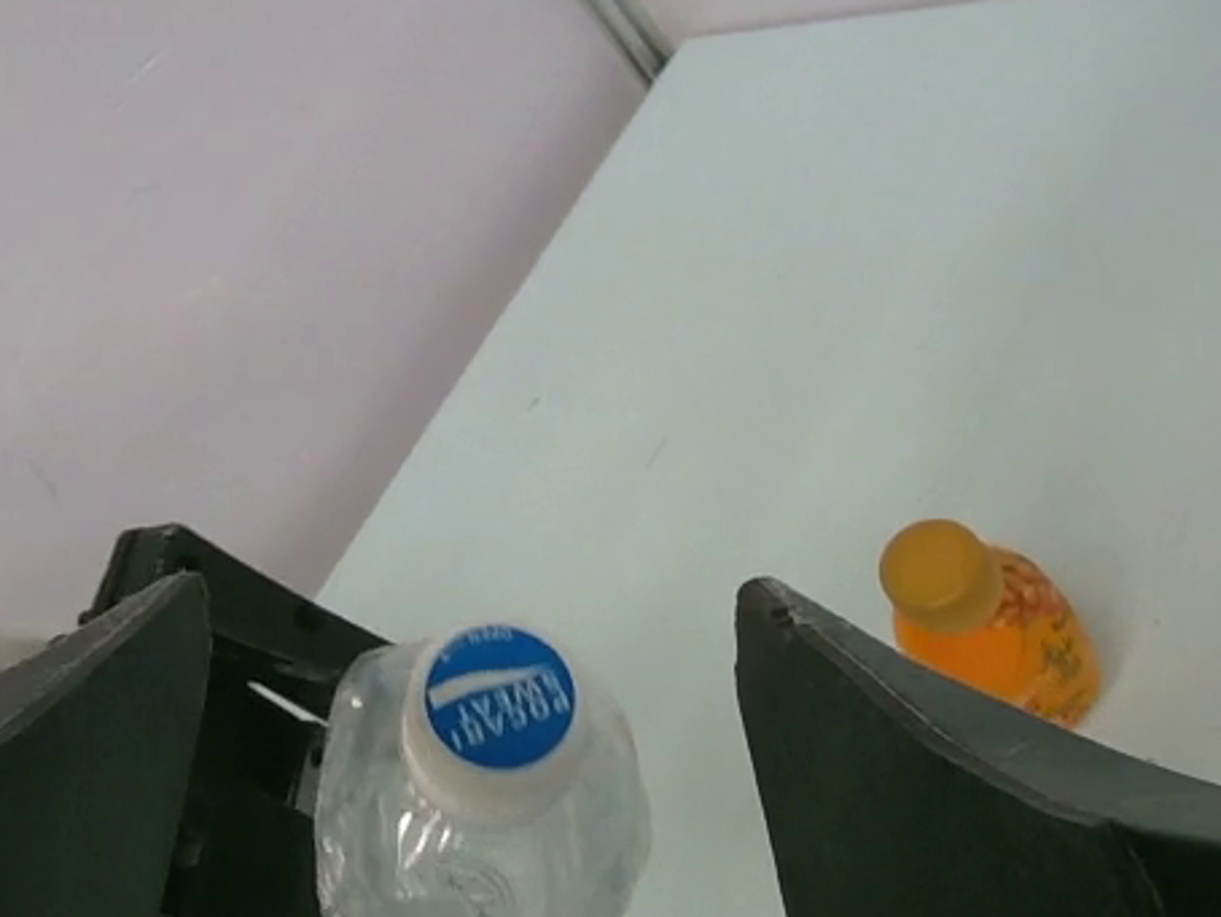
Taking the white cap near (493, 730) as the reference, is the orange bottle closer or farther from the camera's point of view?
Farther
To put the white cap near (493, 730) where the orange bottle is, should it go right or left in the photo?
Right
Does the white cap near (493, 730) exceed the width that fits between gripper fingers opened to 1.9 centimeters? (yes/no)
Yes
